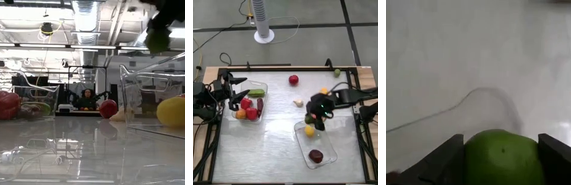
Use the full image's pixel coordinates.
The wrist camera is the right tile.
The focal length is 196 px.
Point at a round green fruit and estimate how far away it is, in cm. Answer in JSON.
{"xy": [503, 172], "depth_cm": 8.8}
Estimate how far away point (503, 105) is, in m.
0.307
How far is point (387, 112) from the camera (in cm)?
35.2
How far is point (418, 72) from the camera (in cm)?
37.0
